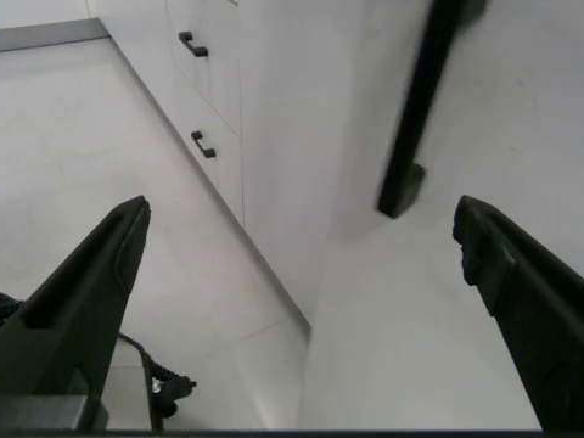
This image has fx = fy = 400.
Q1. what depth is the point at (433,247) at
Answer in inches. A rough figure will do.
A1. It's 14 inches away.

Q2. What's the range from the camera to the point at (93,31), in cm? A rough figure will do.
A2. The camera is 162 centimetres from the point at (93,31).

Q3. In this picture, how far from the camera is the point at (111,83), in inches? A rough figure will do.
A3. The point at (111,83) sits about 56 inches away.

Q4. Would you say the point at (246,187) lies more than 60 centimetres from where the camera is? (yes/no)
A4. Yes

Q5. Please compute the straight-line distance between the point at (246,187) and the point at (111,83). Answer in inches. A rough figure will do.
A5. Estimated: 38 inches.

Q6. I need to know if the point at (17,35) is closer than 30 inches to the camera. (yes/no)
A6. No

